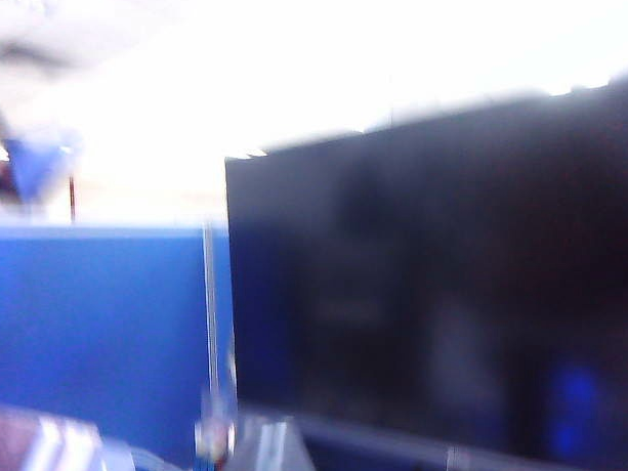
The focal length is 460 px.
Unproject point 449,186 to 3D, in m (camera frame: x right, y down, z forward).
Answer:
(0.140, -0.050, 0.483)

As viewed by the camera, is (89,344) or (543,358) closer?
(543,358)

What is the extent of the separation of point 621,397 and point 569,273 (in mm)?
113

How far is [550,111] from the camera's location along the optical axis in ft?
1.399

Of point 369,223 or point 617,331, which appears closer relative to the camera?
point 617,331

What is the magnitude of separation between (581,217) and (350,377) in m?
0.304

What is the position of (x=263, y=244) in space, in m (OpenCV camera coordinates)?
(-0.069, 0.012, 0.638)

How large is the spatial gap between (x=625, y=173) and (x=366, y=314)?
0.291m

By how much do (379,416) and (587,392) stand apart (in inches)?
8.57

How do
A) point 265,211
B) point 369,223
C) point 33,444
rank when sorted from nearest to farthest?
point 33,444 → point 369,223 → point 265,211

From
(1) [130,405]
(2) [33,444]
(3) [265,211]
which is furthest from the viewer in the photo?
(1) [130,405]

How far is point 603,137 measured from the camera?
40.3cm

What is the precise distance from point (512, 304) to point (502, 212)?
0.090 m

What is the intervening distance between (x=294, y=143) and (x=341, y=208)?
11.2 centimetres

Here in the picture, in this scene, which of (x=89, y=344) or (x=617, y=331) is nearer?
(x=617, y=331)

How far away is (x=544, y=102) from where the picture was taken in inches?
16.90

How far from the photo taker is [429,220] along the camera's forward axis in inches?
19.54

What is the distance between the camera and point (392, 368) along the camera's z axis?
525 millimetres

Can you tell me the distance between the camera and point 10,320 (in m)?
0.612

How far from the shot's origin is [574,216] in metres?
0.417

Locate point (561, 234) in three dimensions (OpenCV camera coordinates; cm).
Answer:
(22.5, 0.0, 42.3)

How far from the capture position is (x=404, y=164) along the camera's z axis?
51.2 centimetres

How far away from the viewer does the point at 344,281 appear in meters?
0.561
